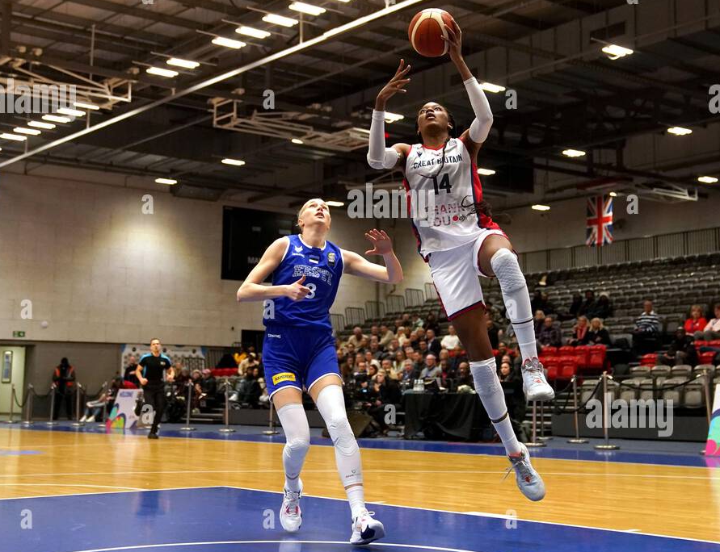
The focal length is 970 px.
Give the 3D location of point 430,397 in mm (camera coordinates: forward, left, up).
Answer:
(18415, -1330, -2294)

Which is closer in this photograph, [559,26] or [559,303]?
[559,26]

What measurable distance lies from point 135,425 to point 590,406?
37.2 ft

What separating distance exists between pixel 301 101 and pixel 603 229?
11.5 metres

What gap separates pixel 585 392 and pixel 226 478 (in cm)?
1016

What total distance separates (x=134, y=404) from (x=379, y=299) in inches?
702

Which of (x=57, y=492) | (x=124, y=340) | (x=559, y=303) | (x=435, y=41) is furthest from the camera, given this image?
(x=124, y=340)

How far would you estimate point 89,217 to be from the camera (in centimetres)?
3452

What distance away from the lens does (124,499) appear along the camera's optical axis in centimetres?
798

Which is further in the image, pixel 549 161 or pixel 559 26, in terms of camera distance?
pixel 549 161

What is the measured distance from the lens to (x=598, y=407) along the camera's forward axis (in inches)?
708

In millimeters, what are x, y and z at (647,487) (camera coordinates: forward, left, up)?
(9179, -2719, -1996)

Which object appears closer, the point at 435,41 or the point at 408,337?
the point at 435,41

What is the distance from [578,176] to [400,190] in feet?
24.1

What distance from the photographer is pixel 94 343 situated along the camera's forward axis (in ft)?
112

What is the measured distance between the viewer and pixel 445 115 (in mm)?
6316

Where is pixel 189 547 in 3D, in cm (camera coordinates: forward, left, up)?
(536, 92, -147)

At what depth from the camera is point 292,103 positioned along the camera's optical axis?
90.0ft

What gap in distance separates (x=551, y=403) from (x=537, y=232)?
18420mm

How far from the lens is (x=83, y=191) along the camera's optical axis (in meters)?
34.5

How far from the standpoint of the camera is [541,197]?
36.9 metres

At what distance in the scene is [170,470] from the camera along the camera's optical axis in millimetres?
11544

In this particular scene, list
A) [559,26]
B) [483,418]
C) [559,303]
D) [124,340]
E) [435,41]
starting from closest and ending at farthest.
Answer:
[435,41] < [483,418] < [559,26] < [559,303] < [124,340]
